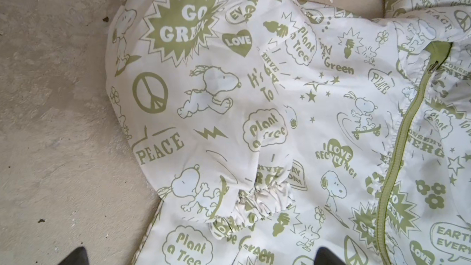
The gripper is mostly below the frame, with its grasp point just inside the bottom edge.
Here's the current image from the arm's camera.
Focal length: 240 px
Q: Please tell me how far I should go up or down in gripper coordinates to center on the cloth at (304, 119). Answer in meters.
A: down 0.030 meters
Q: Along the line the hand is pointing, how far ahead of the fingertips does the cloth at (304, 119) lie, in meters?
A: 0.195 meters
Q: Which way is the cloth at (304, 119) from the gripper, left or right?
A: right
